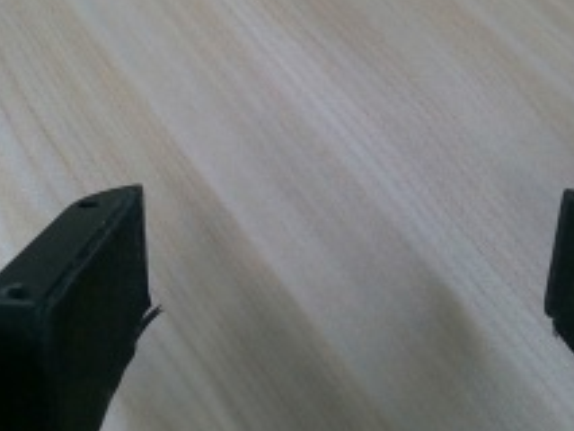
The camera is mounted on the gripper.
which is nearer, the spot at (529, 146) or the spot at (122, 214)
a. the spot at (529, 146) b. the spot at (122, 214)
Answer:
b. the spot at (122, 214)
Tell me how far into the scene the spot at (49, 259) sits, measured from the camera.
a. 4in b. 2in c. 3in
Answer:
c. 3in
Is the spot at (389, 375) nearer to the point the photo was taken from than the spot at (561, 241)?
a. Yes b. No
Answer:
b. No
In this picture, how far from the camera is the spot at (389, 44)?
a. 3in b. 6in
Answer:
b. 6in
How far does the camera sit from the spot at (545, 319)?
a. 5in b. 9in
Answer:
a. 5in
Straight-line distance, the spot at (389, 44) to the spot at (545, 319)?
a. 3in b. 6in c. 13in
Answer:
a. 3in
